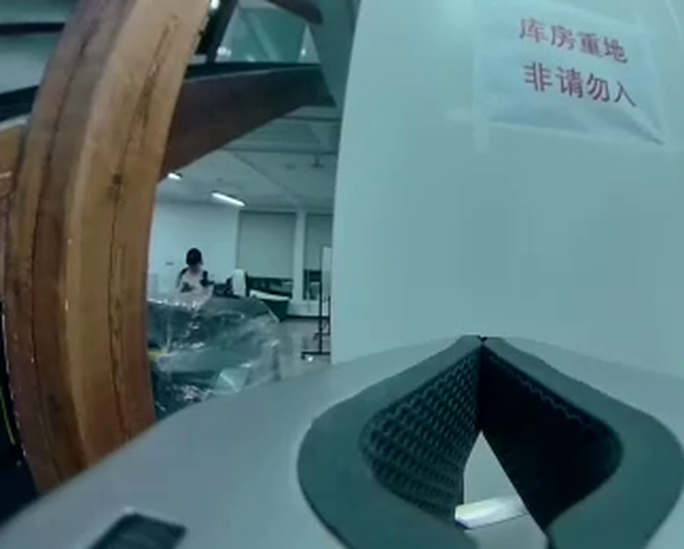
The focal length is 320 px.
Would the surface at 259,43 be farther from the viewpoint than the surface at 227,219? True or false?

false

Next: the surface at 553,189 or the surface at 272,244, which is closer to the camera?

Of the surface at 553,189 and the surface at 272,244, nearest the camera position is the surface at 553,189.

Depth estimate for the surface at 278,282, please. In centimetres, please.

Seen from the camera, the surface at 278,282 lies at a depth of 374 centimeters.

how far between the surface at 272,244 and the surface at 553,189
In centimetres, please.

The Euclidean distance from the surface at 272,244 to the surface at 553,189 measures 353 centimeters.

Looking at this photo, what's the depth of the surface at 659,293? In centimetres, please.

The surface at 659,293 has a depth from the camera of 28 centimeters.

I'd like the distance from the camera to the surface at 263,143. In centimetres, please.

The estimated depth of the surface at 263,143 from the camera is 319 centimeters.

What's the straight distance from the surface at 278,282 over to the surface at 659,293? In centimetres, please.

The straight-line distance between the surface at 278,282 and the surface at 659,293 is 362 centimeters.

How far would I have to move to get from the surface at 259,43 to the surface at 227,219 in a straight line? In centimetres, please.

Straight-line distance, the surface at 259,43 to the surface at 227,219: 189 centimeters.

